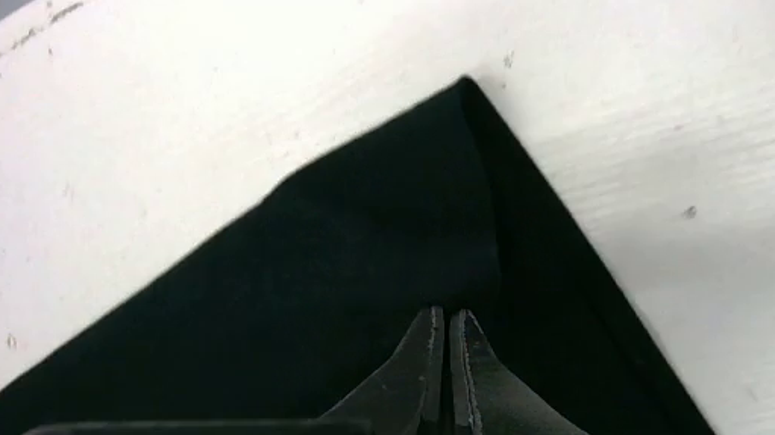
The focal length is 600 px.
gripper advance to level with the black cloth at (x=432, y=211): 7 cm
